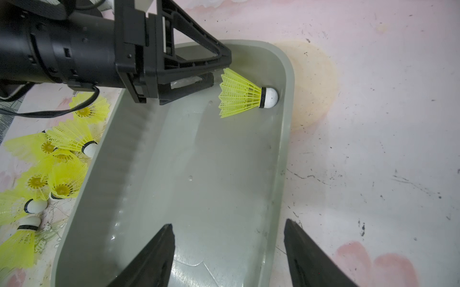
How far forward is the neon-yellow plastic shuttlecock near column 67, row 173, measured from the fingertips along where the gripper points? 17.0 centimetres.
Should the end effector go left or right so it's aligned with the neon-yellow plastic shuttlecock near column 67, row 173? Left.
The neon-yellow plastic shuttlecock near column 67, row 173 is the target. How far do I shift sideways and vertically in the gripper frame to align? 29.3 centimetres left / 9.4 centimetres down.
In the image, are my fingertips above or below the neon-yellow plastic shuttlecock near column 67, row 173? Below.
